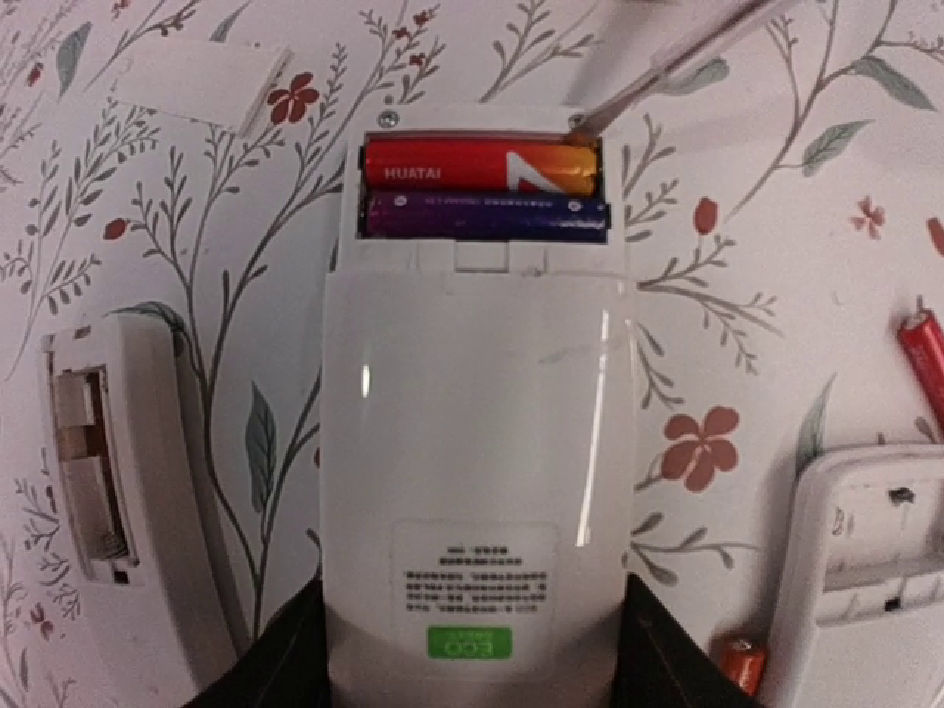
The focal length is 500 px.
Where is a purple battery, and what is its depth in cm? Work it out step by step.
Location: (398, 214)
Endpoints: (366, 214), (606, 220)
Span in pixels = sqrt((606 - 366)^2 + (220 - 214)^2) = 240 px
Actual span ≈ 4.3 cm
Depth = focal length * actual span / span in pixels = 500 * 4.3 / 240 = 9.0 cm
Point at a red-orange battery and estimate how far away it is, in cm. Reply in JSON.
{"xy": [398, 162], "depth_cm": 8.7}
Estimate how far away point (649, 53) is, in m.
0.098
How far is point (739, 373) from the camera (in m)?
0.093
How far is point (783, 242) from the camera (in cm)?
9.3
